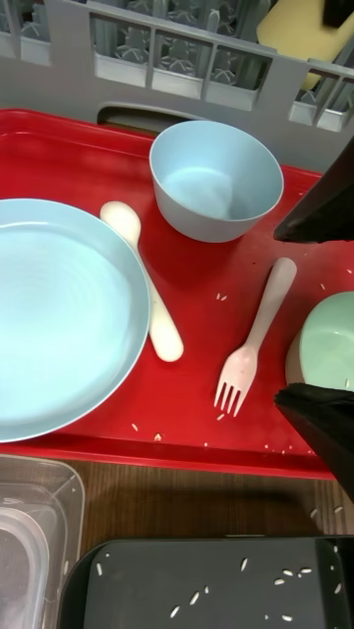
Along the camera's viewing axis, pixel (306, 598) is 20.0 centimeters out.
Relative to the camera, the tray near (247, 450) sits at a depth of 22.8 centimeters.
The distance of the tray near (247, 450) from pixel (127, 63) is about 34.1 centimeters.
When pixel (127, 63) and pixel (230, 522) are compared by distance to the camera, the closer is pixel (230, 522).
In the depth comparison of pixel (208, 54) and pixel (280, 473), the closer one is pixel (280, 473).
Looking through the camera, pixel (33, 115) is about 30.3 centimeters away.
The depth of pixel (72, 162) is 30.6 centimeters.
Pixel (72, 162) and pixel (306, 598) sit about 38.9 centimeters from each other.
